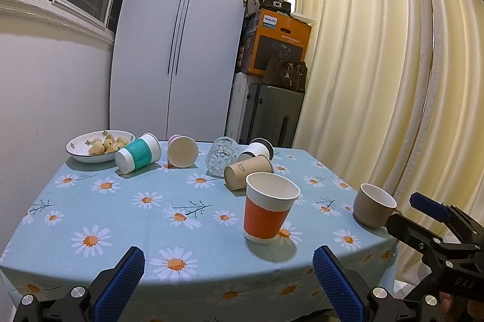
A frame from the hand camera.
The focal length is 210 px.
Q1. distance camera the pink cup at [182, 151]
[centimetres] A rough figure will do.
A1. Approx. 48 centimetres

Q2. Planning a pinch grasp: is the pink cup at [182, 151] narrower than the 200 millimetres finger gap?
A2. Yes

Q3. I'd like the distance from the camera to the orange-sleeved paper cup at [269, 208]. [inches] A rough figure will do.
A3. Approx. 11 inches

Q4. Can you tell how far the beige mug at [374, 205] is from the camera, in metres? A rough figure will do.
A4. Approx. 0.36 metres

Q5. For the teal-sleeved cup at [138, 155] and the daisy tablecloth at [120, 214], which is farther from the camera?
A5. The teal-sleeved cup

